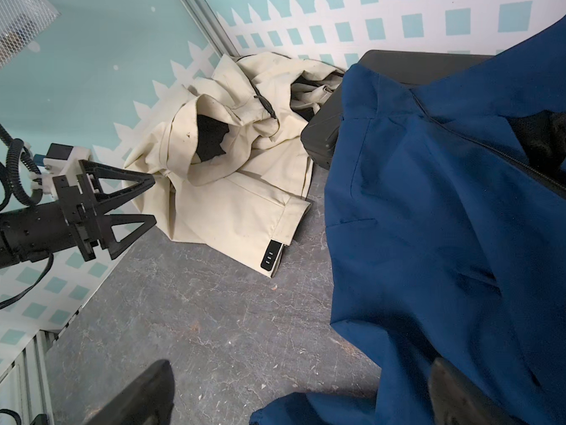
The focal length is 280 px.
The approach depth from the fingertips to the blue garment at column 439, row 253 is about 5.0 in.
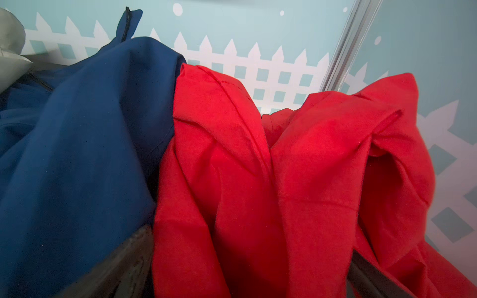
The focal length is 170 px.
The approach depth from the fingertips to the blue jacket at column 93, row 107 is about 1.5 in.
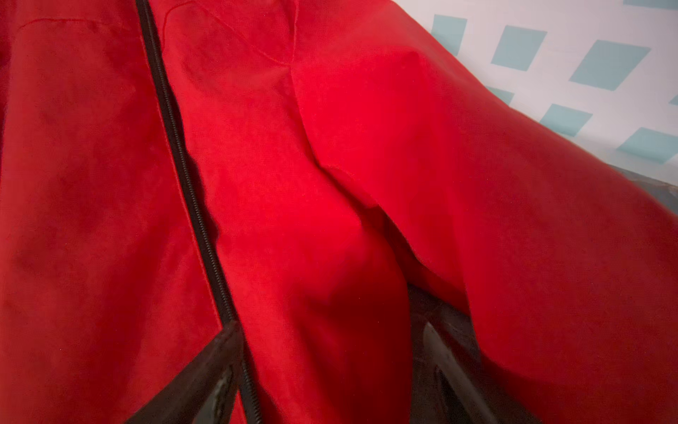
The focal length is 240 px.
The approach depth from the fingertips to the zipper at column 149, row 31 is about 5.1 in.
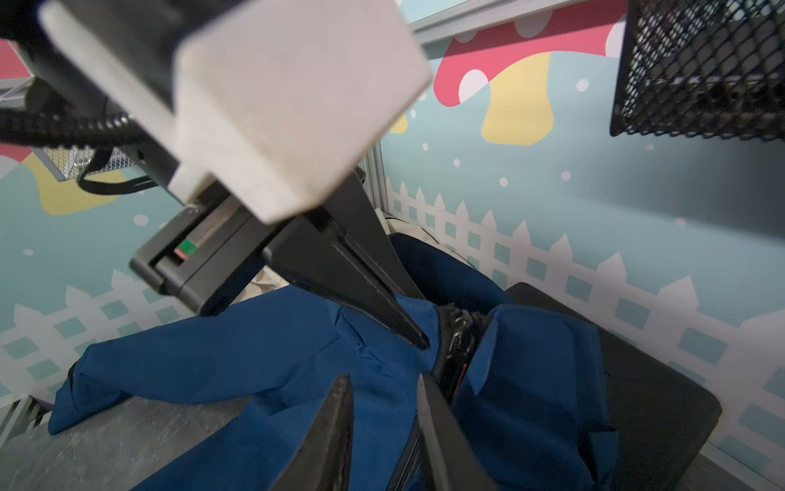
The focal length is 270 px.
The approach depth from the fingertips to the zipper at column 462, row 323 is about 0.8 in.
